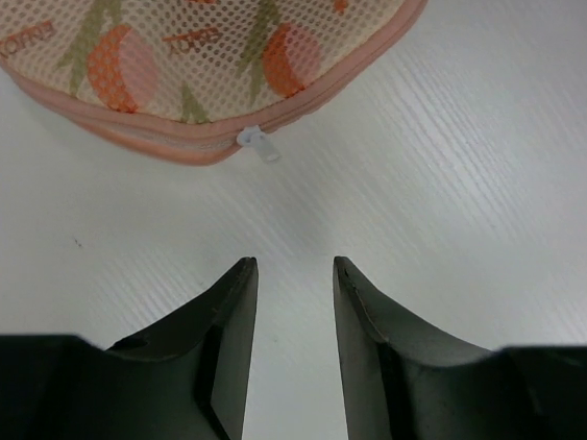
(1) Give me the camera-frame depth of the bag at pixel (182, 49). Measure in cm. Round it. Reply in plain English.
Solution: It's roughly 15 centimeters from the lens.
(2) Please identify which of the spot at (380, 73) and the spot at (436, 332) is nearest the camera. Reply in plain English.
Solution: The spot at (436, 332) is closer to the camera.
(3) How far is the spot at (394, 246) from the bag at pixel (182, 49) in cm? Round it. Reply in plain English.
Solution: Looks like 14 centimeters.
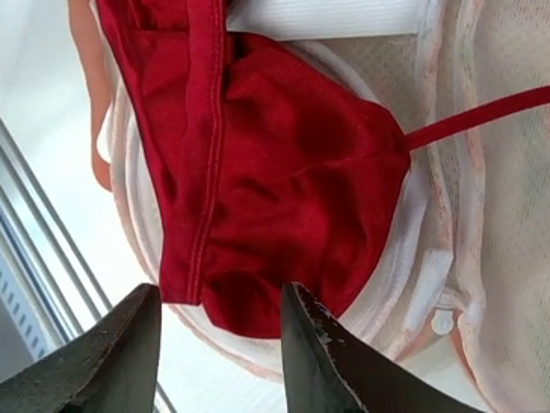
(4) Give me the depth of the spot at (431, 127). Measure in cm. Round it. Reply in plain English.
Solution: It's roughly 20 centimeters from the lens.
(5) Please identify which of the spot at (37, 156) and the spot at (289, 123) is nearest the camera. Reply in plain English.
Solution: The spot at (289, 123) is closer to the camera.
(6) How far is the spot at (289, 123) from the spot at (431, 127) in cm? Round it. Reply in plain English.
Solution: Looks like 5 centimeters.
